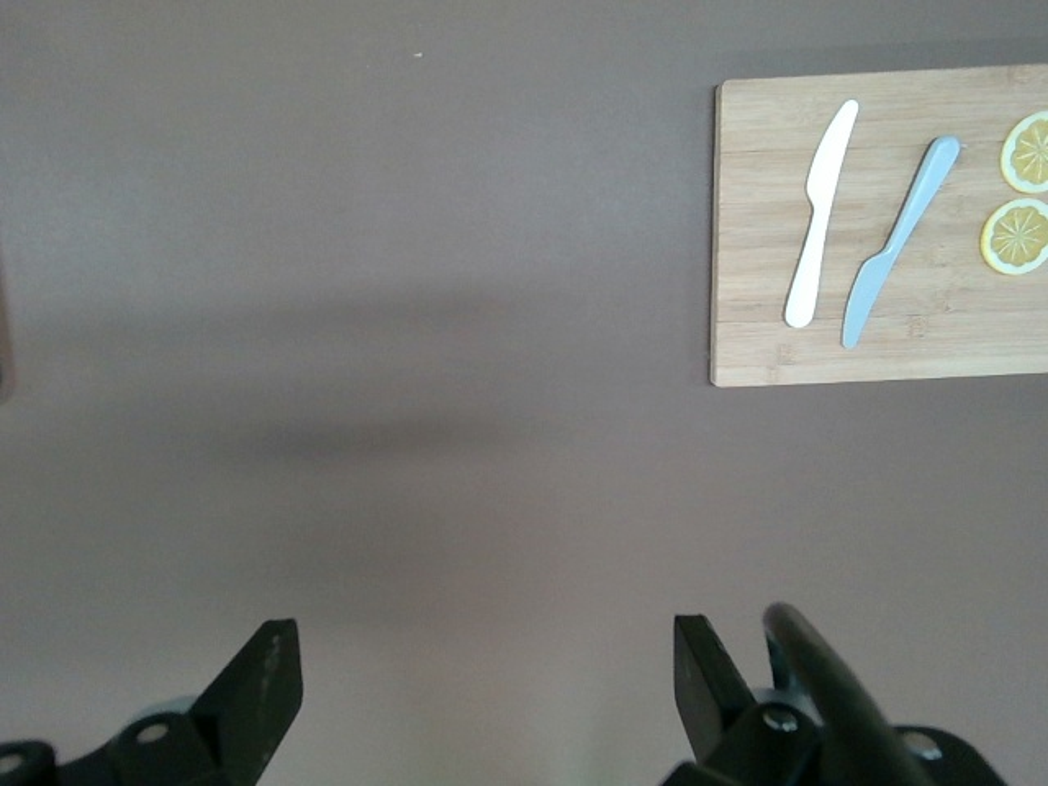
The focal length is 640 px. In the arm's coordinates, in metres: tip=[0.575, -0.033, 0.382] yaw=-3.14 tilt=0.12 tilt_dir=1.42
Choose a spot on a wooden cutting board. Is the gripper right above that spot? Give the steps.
Wooden cutting board: pixel (754, 230)
Going straight down, the gripper lands at: (518, 362)
Error right in the image ≈ 0.186 m
Error up in the image ≈ 0.107 m
Image right, in the arm's axes = (cos(yaw), sin(yaw)) = (cos(-3.14), sin(-3.14)) = (-1.000, -0.002)
Image up, in the arm's axes = (-sin(yaw), cos(yaw)) = (0.002, -1.000)
Move = error right * image right + error up * image up = 0.186 * (-1.000, -0.002) + 0.107 * (0.002, -1.000) = (-0.186, -0.107) m
Goal = tip + move = (0.575, -0.033) + (-0.186, -0.107) = (0.389, -0.140) m
Length of the move = sqrt((-0.186)^2 + (-0.107)^2) = 0.215 m
Lined up (within 0.02 m)? 0.215 >= 0.02, so no
